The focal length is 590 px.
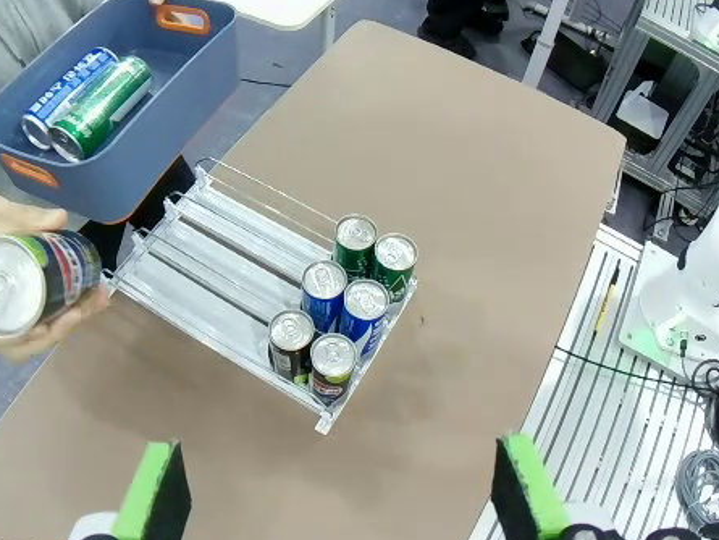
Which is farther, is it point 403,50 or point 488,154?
point 403,50

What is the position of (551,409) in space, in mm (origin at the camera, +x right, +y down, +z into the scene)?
(313, 226, 893)

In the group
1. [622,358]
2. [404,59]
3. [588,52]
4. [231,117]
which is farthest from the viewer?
[588,52]

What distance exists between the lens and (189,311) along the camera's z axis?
77.0 cm

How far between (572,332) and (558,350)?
0.052 meters

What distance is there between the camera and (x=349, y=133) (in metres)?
0.963

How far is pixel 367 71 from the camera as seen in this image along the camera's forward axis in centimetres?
104.8

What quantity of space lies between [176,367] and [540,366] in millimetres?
497

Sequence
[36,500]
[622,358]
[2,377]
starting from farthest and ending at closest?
[2,377] → [622,358] → [36,500]

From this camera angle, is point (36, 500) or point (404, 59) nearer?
point (36, 500)

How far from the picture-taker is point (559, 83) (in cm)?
250.5

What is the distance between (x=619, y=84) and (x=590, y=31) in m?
1.067

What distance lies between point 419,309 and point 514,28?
2321 millimetres

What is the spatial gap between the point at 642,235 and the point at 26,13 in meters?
2.085

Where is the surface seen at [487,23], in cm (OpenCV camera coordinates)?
(61.3, -117.0, 255.9)

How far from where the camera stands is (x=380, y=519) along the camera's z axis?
2.172 ft

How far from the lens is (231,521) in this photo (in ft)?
2.109

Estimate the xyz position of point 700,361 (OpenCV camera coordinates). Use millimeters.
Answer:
(625, 167, 932)

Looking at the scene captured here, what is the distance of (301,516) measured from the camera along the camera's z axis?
2.152 ft

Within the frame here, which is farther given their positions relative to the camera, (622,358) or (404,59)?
(404,59)

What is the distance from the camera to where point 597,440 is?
2.862ft

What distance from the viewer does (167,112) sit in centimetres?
57.0

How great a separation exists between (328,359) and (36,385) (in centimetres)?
41.4
